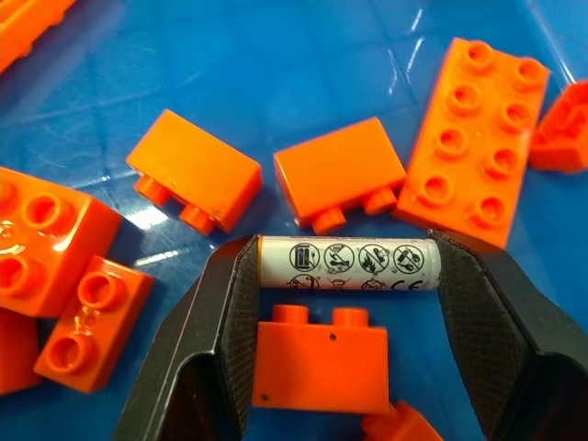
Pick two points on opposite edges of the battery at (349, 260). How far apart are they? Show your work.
Real size ≈ 1.4 cm
Opposite edges: (349, 288), (350, 238)
Apparent size = √((350 − 349)² + (288 − 238)²) = 50 px
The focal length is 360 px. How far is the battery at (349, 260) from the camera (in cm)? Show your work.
Depth = focal length × real size ÷ apparent size = 360 × 1.4 ÷ 50 = 10.1 cm
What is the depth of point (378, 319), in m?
0.10
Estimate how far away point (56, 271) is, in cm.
8.6
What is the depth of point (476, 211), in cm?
10.0
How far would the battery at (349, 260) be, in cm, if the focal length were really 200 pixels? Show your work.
Depth = focal length × real size ÷ apparent size = 200 × 1.4 ÷ 50 = 5.6 cm
